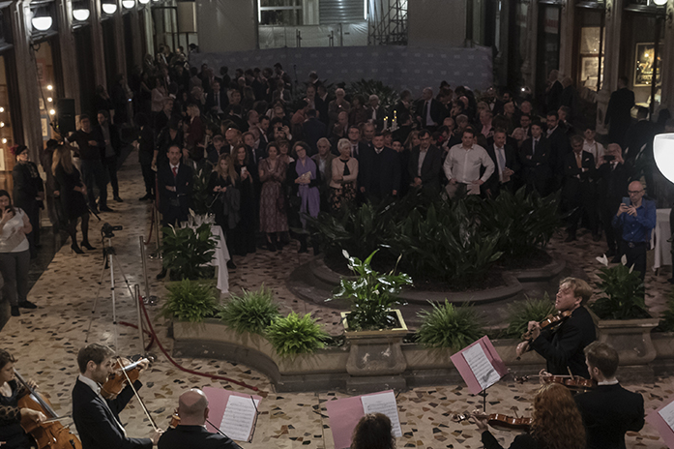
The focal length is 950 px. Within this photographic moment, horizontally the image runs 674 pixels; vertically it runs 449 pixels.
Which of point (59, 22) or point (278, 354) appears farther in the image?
point (59, 22)

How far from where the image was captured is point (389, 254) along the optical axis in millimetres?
11831

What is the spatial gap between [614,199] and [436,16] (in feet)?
52.6

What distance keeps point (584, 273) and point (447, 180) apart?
235 cm

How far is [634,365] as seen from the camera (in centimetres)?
950

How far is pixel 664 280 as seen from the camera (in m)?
11.8

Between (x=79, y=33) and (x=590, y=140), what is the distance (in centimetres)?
1311

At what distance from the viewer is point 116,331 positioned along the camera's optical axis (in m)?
10.8

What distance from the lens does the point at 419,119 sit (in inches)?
706

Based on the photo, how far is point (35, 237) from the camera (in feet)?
45.5

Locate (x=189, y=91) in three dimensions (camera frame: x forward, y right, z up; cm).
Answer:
(2254, -348, 312)

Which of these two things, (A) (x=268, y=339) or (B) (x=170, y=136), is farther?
(B) (x=170, y=136)

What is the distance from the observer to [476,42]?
1486 inches

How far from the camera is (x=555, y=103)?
67.9ft

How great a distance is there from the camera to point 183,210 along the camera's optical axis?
12751 mm

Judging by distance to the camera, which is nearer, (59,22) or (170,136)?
(170,136)

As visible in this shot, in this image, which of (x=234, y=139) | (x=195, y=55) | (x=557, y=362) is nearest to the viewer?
(x=557, y=362)

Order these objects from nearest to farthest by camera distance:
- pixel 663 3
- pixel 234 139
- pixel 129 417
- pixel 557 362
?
pixel 557 362 < pixel 129 417 < pixel 234 139 < pixel 663 3

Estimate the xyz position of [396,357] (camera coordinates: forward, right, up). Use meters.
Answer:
(9.24, 0.58, -1.29)

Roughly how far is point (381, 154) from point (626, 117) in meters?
7.42

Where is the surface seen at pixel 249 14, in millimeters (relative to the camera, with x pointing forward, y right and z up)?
(26647, -2411, 5779)

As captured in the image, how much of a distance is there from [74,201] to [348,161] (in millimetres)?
4009

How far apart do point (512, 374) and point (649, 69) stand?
13282mm
